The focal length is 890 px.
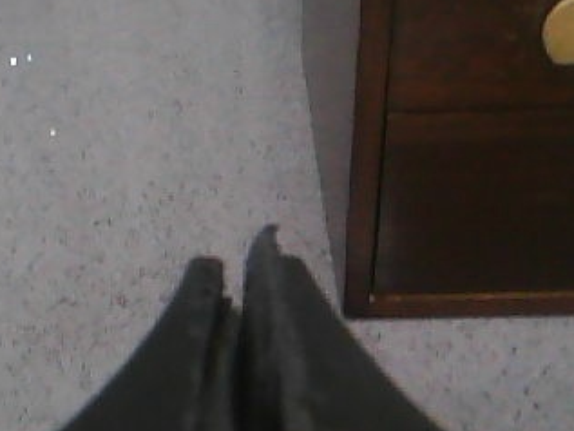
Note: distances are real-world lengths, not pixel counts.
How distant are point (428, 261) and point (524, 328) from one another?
0.057 m

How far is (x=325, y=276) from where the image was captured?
1.446 ft

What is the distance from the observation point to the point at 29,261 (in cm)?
45.2

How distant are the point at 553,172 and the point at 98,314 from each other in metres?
0.215

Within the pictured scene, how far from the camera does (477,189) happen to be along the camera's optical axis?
0.373 m

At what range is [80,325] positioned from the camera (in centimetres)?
41.8

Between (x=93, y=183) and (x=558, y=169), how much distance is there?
25.8cm

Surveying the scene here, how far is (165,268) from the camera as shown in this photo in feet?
1.469

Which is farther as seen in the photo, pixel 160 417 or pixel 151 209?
pixel 151 209

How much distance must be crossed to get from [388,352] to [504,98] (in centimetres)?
12.7

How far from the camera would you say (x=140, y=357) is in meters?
0.095

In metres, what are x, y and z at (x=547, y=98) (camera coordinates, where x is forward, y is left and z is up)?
(0.345, -0.101, 0.045)

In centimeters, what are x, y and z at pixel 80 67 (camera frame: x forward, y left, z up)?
(60.5, 14.4, 10.2)

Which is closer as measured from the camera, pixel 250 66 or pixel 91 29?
pixel 250 66

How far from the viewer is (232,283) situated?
439 millimetres

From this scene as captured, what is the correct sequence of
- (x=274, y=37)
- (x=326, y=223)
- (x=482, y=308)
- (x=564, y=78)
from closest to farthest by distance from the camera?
1. (x=564, y=78)
2. (x=482, y=308)
3. (x=326, y=223)
4. (x=274, y=37)

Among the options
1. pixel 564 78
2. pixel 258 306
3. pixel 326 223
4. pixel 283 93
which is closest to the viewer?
pixel 258 306

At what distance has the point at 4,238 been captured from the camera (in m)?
0.466

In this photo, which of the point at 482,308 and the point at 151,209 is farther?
the point at 151,209

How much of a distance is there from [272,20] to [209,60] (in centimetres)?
7.6

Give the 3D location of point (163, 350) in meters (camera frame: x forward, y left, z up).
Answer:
(0.096, 0.013, -0.014)

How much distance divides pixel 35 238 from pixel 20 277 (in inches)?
1.20

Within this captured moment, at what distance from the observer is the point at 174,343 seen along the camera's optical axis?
0.098m
